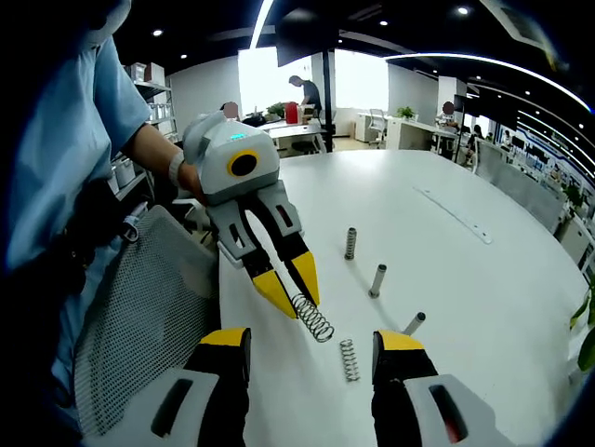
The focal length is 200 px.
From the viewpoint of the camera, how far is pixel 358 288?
284mm

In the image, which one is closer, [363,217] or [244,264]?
[244,264]

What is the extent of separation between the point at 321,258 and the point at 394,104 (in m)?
5.30

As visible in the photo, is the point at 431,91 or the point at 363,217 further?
the point at 431,91

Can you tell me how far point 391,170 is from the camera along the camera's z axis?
667mm

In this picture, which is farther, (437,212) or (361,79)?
(361,79)

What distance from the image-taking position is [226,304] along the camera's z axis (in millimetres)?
269

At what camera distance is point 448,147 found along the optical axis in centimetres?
270.3

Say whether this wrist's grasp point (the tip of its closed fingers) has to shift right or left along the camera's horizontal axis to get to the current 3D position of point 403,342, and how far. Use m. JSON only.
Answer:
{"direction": "right", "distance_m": 0.048}

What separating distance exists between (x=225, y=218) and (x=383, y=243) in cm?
29.1

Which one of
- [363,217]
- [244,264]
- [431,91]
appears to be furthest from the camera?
[431,91]

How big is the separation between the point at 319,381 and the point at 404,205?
0.45 metres

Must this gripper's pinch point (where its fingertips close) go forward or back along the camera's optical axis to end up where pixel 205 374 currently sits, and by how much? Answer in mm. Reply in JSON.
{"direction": "back", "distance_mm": 72}

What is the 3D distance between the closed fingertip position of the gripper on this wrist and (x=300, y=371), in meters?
0.12

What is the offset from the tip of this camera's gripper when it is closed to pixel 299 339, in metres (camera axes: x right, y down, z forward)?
(-0.011, 0.069, 0.100)

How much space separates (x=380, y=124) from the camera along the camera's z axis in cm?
356.3

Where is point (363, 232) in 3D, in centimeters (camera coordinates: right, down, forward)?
(11.9, -0.7, 38.8)

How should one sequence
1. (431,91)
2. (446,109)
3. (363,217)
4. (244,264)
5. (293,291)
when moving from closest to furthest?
(244,264) → (293,291) → (363,217) → (446,109) → (431,91)

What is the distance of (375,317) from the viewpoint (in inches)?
9.55

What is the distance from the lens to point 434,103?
11.860 ft

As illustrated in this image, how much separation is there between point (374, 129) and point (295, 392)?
15.042 ft

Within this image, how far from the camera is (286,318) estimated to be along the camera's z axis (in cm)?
25.0

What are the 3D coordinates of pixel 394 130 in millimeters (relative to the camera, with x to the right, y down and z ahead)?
(1695, -1992, 3095)

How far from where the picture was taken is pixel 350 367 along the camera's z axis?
0.623 feet

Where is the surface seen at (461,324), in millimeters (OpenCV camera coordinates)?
(235, 133, 205)

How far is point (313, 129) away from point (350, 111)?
3.96 meters

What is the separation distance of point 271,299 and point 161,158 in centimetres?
25.8
